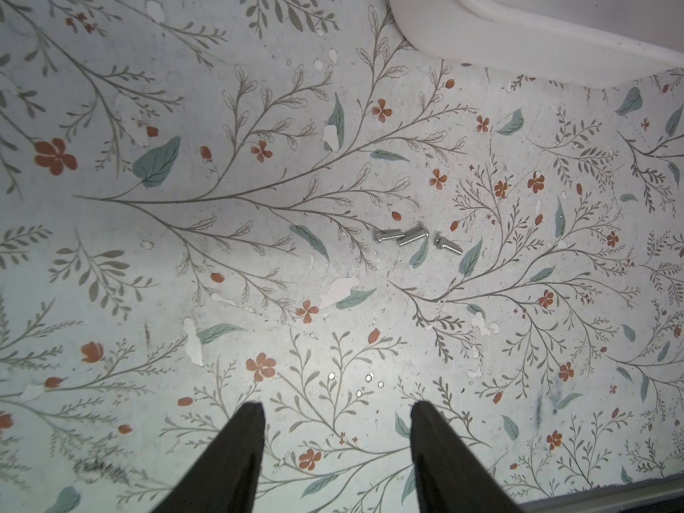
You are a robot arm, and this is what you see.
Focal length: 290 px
[request] For alignment with the plain white plastic storage box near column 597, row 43, is a rightward move of the end effector required?
[reply] yes
[request] lateral offset of the screw near column 420, row 232 from the end effector's fingertips. Answer in meters.
[reply] right: 0.056 metres
[request] My hand camera: how far up or down to the plain white plastic storage box from my aim (meters)?
[reply] up: 0.113 metres
